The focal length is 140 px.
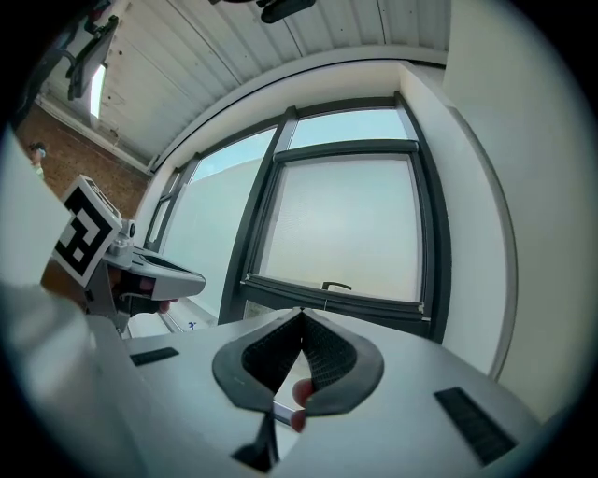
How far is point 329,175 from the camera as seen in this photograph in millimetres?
770

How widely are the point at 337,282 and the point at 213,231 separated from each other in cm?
97.4

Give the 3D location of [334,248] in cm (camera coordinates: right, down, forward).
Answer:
(14.6, 4.7, 64.1)

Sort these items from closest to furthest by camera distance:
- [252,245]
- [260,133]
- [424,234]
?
[424,234]
[252,245]
[260,133]

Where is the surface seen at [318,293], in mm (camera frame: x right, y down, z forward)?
(65, 226, 556)

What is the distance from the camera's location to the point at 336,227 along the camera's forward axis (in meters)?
0.67

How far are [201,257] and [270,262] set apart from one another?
68.7 centimetres

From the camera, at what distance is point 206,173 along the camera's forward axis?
1.45 metres

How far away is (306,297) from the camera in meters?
0.56

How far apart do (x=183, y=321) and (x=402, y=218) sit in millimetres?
1840

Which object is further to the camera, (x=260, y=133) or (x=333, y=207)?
(x=260, y=133)

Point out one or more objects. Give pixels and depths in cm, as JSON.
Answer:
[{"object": "bar", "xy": [332, 301], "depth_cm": 51.8}]

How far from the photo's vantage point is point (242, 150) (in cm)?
126.6

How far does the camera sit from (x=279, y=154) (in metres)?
0.82

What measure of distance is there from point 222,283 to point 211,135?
6.027ft

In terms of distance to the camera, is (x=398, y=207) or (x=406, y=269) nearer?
(x=406, y=269)

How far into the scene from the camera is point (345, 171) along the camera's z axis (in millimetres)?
741

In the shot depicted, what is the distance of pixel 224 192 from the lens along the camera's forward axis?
3.571 ft
